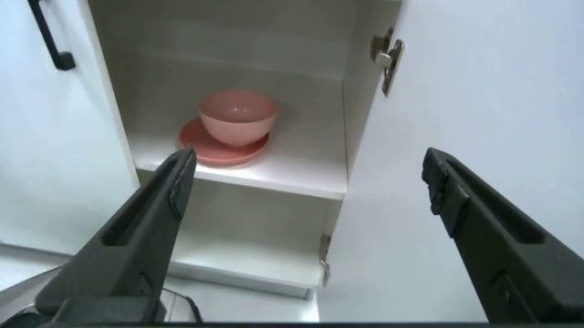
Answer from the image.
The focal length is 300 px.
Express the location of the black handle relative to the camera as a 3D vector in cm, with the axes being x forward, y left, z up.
(37.4, 29.0, 13.6)
